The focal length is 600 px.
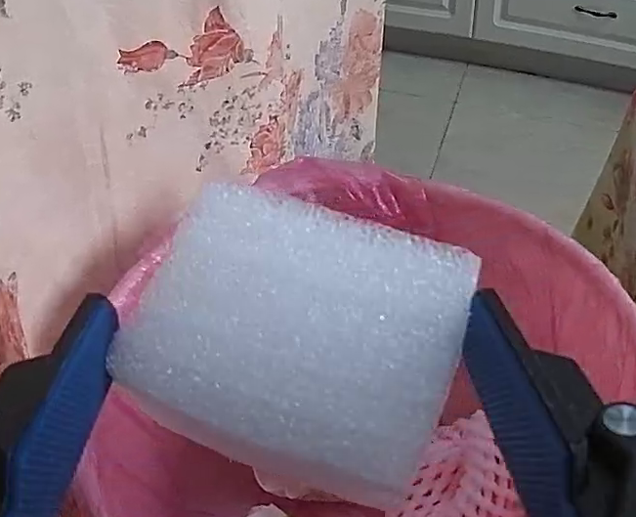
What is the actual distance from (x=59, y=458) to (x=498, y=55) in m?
1.865

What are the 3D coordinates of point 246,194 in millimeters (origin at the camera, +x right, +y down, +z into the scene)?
(-15, -14, 129)

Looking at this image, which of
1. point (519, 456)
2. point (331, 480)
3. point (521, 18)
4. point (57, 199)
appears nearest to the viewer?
point (519, 456)

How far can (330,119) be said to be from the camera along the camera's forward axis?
22.15 inches

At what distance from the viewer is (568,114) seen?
5.207 ft

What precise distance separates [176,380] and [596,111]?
176.7 centimetres

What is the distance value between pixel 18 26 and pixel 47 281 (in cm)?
11.5

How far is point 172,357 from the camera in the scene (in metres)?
0.113

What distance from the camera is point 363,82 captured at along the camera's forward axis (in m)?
0.626

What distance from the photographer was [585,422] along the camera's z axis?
81 mm

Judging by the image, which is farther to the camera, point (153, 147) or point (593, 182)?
point (593, 182)

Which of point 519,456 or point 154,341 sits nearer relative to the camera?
point 519,456

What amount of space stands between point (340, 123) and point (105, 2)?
373mm

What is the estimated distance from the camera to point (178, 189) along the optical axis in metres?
0.344

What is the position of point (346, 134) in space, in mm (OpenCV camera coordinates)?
(30, -128, 614)

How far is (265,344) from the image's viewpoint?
0.113m

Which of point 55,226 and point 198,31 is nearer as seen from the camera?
point 55,226

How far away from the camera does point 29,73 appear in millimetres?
213

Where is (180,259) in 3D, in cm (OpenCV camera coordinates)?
(-2.8, 0.1, 12.1)

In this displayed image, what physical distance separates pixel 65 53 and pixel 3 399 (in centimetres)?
19.0

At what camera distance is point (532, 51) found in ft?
5.493

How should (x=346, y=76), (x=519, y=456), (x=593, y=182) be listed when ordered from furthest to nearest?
(x=593, y=182) > (x=346, y=76) > (x=519, y=456)

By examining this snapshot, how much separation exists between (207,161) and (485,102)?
1447 millimetres
